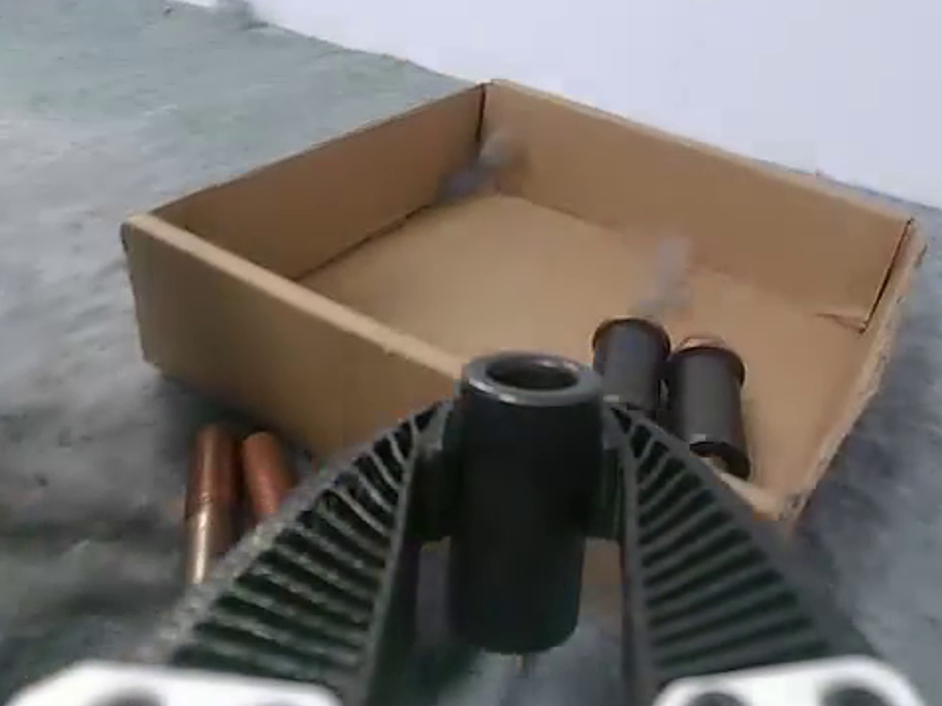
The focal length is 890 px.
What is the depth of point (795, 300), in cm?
29.3
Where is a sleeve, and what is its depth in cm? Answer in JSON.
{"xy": [527, 495], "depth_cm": 10.9}
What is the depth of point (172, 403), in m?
0.211
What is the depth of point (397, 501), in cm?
9.9
